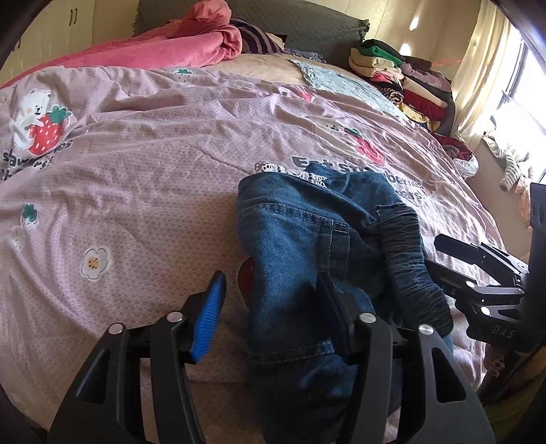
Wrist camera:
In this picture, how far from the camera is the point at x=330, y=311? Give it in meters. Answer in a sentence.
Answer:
The image puts the point at x=330, y=311 at a depth of 0.088 m.
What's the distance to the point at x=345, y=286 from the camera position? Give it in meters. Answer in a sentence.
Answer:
The z-distance from the camera to the point at x=345, y=286 is 0.121 m.
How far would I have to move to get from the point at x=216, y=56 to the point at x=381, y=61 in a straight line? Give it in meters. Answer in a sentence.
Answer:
As the crow flies, the point at x=216, y=56 to the point at x=381, y=61 is 1.327 m.
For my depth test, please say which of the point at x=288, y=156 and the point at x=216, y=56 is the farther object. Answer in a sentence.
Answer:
From the camera's viewpoint, the farther of the point at x=288, y=156 and the point at x=216, y=56 is the point at x=216, y=56.
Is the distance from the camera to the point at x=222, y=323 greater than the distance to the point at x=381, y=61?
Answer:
no
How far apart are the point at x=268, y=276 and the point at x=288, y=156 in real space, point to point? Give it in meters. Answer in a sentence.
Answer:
The direct distance between the point at x=268, y=276 and the point at x=288, y=156 works out to 0.178 m.
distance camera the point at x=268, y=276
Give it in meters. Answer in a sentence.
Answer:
The camera depth at the point at x=268, y=276 is 0.107 m.
